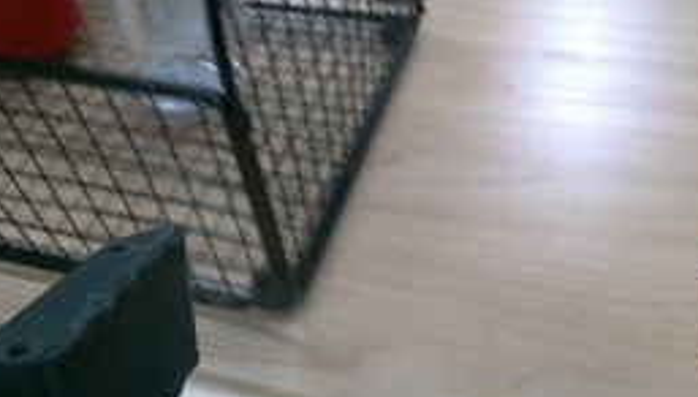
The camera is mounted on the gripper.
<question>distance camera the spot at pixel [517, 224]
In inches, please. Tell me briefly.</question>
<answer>Approximately 9.4 inches.</answer>
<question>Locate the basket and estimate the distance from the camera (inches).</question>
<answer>[275, 256], 7.5 inches</answer>
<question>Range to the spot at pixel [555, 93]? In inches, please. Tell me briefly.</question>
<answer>11.7 inches, roughly.</answer>
